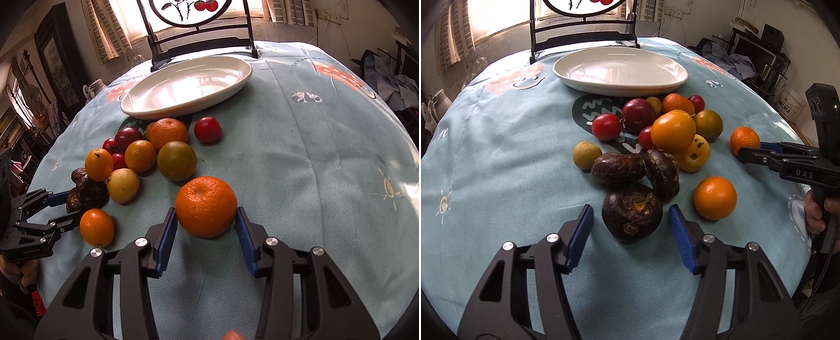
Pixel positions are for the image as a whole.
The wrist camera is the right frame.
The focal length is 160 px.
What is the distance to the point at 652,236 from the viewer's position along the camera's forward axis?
0.382 ft

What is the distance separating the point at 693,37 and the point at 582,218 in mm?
1632

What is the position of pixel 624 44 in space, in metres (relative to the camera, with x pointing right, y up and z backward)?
(-0.027, 0.482, -0.503)

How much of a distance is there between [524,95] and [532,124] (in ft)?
0.323

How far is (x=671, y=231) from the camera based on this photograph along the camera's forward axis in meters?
0.120

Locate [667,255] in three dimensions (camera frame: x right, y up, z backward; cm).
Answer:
(2.8, -6.9, -10.8)

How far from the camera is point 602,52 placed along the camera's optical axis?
1.051ft

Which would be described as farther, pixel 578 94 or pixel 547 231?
pixel 578 94

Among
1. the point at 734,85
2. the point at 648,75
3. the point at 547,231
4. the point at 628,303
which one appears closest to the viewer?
the point at 628,303

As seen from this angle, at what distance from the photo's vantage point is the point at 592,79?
0.251m

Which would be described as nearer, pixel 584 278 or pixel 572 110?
pixel 584 278

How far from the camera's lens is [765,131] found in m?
0.226

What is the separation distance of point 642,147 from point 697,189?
0.072 meters

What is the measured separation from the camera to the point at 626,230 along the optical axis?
0.100m

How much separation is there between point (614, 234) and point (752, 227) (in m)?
0.138

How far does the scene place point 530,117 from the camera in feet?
0.590

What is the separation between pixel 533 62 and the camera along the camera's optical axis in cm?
33.4
